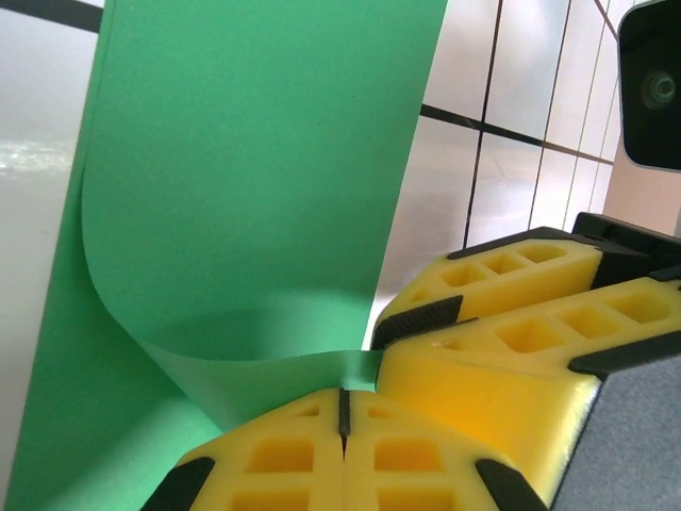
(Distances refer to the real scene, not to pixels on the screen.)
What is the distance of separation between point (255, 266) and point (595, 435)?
0.256ft

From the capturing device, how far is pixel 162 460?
3.73 inches

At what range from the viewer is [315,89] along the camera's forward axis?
107 millimetres

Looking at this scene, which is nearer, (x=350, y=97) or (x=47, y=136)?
(x=47, y=136)

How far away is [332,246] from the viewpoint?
0.125 meters

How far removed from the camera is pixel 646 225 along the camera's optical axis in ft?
1.738

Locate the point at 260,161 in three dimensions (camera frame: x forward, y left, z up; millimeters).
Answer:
(98, 18, 23)

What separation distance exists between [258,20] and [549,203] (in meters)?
0.272

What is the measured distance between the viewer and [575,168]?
34.3 centimetres

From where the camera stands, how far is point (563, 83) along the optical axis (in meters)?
0.267

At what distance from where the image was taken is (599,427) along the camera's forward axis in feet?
0.238

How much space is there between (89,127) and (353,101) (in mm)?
70

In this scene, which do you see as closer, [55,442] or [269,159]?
[55,442]

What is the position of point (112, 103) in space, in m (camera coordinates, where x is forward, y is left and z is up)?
(0.072, 0.039, 0.026)

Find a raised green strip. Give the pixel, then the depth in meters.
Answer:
(266,366), 0.083 meters

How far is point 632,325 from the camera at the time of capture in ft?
0.264

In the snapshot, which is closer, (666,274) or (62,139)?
(62,139)

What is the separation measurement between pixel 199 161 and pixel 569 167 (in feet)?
1.058
